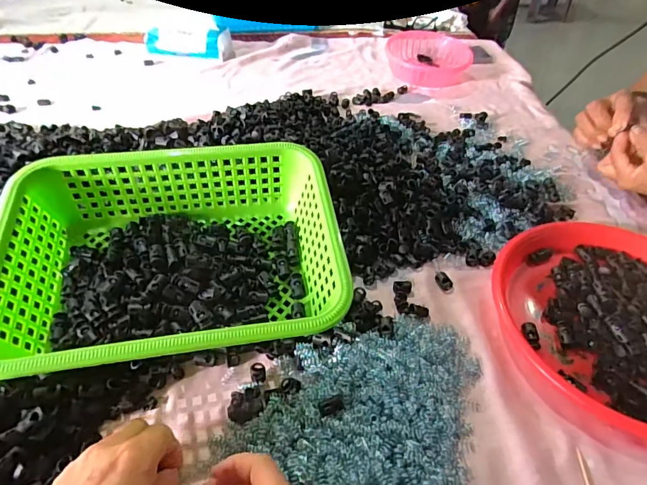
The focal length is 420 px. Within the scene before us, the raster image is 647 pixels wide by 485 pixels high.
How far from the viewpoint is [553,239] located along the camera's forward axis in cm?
50.3

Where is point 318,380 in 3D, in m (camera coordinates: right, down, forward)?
(-0.004, 0.122, 0.371)

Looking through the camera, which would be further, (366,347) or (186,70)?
(186,70)

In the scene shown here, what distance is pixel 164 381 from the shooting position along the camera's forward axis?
15.22 inches

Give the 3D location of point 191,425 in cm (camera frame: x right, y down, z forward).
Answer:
(-11.3, 15.7, 35.8)

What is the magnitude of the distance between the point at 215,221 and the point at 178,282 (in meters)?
0.108

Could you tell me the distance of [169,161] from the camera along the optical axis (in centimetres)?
43.6

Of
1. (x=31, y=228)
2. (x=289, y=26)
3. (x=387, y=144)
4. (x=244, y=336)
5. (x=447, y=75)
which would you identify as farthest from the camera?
(x=289, y=26)

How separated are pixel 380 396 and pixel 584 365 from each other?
20.8 cm

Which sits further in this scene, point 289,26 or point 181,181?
point 289,26

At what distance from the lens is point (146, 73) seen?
2.769 ft

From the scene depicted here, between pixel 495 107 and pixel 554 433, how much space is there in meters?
0.604

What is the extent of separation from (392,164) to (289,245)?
0.199 metres

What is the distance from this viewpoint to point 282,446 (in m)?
0.328

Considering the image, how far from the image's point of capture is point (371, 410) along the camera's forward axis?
0.343 m

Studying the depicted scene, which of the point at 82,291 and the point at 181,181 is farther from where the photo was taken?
the point at 181,181

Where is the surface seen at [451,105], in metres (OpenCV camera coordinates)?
(0.239, -0.257, 0.782)

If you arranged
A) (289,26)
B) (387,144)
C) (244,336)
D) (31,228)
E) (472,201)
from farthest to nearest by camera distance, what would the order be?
(289,26) → (387,144) → (472,201) → (31,228) → (244,336)

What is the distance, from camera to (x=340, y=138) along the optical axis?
2.028ft

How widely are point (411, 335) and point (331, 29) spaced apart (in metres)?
0.891

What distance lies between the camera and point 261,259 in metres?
0.448

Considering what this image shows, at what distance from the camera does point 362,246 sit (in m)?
0.486

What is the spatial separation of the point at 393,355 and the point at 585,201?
40.5 cm
